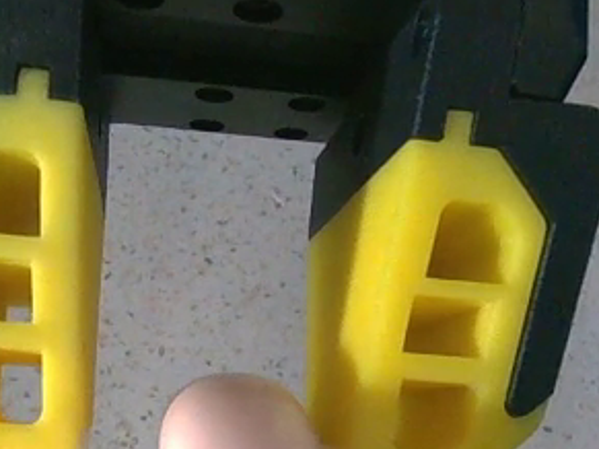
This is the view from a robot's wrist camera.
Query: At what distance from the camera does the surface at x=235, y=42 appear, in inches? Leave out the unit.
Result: 4.8
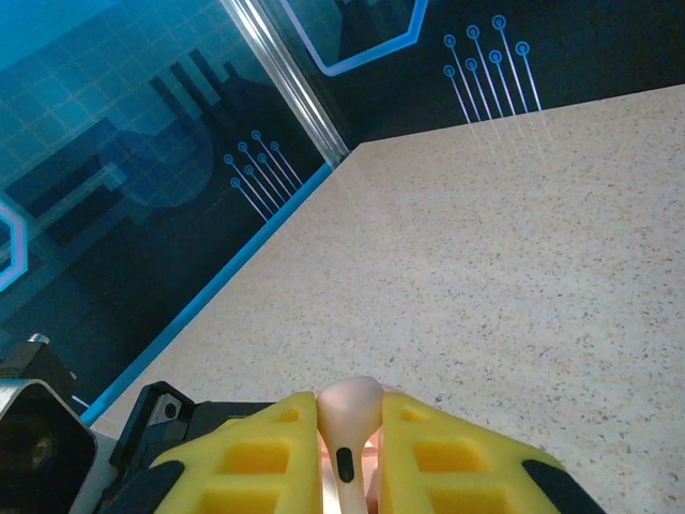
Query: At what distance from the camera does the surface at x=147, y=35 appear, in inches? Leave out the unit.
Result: 25.9
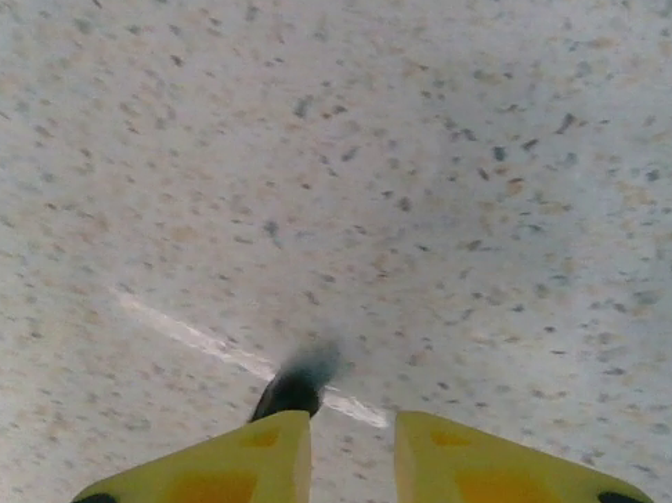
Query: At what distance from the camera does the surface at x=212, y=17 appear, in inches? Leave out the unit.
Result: 5.1
